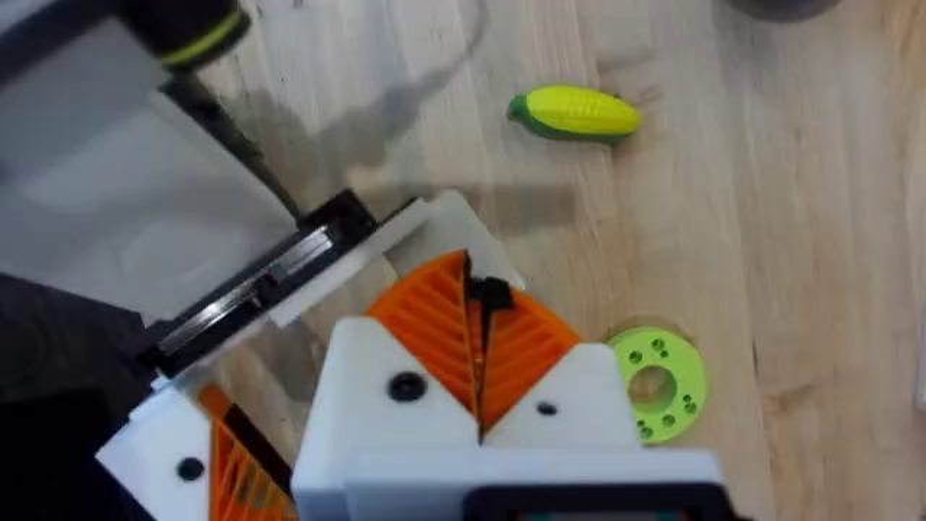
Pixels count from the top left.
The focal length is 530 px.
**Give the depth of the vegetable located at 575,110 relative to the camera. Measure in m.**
0.357 m.

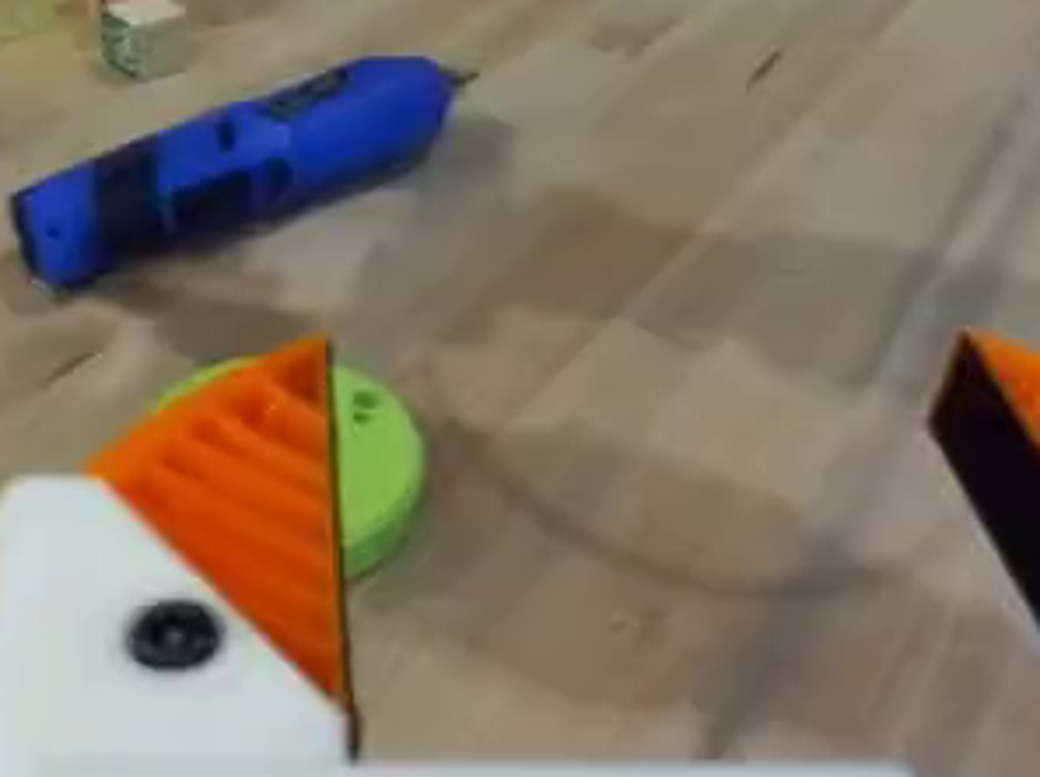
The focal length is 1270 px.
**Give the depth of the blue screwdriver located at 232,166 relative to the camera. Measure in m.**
0.497 m.

